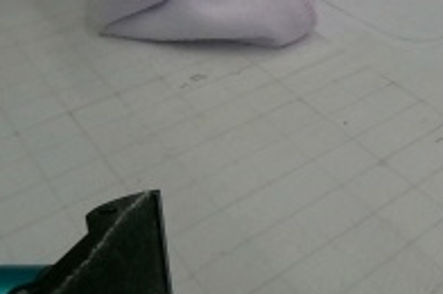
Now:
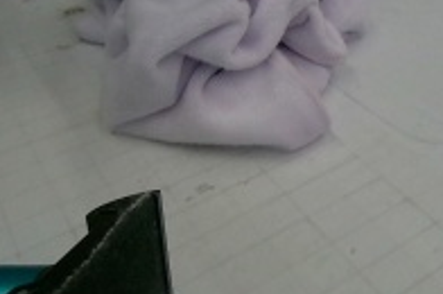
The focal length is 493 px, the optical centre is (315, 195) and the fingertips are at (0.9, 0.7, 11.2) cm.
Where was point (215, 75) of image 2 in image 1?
out of view
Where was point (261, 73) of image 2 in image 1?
out of view
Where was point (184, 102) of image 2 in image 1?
out of view
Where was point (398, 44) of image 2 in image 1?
out of view
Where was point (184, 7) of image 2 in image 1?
out of view
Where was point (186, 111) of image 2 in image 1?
[177, 6]
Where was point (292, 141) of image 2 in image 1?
[282, 34]
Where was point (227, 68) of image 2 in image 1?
out of view
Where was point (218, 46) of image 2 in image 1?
out of view
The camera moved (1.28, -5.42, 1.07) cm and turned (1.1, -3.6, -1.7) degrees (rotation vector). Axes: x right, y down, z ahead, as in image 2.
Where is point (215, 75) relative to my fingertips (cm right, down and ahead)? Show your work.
In image 1: out of view, so can't triangulate
Depth ≈ 26.6 cm
Right of the camera = (x - centre x) × depth / focal length = (215 - 315) × 26.6 / 493 = -5.4 cm
Down from the camera = (y - centre y) × depth / focal length = (75 - 195) × 26.6 / 493 = -6.5 cm
Offset = (right, down, depth) - fingertips = (-5.4, -6.5, 26.6) - (0.9, 0.7, 11.2) = (-6.3, -7.2, 15.4) cm
Between the fingers? no
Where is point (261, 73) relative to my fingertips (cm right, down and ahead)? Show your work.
In image 1: out of view, so can't triangulate
Depth ≈ 26.7 cm
Right of the camera = (x - centre x) × depth / focal length = (261 - 315) × 26.7 / 493 = -2.9 cm
Down from the camera = (y - centre y) × depth / focal length = (73 - 195) × 26.7 / 493 = -6.6 cm
Offset = (right, down, depth) - fingertips = (-2.9, -6.6, 26.7) - (0.9, 0.7, 11.2) = (-3.8, -7.3, 15.5) cm
Between the fingers? no
